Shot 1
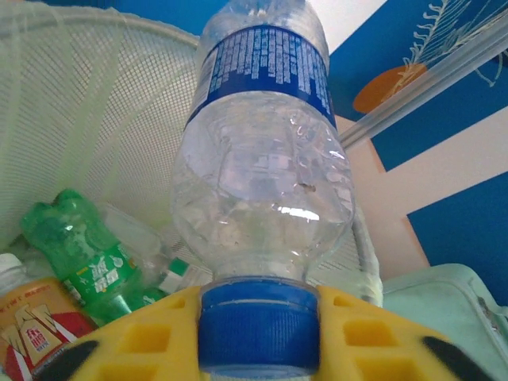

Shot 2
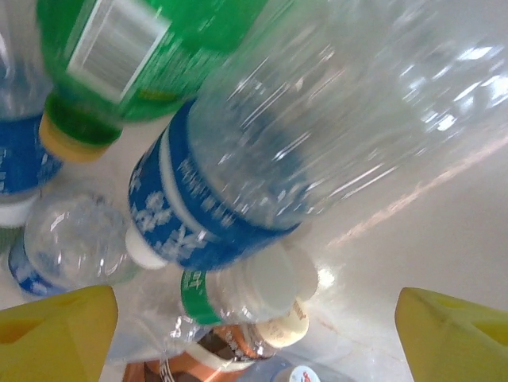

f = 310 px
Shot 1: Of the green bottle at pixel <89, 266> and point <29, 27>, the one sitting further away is the green bottle at pixel <89, 266>.
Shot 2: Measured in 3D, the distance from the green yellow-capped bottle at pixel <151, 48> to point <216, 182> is 4.1 centimetres.
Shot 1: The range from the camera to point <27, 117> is 18.6 centimetres.
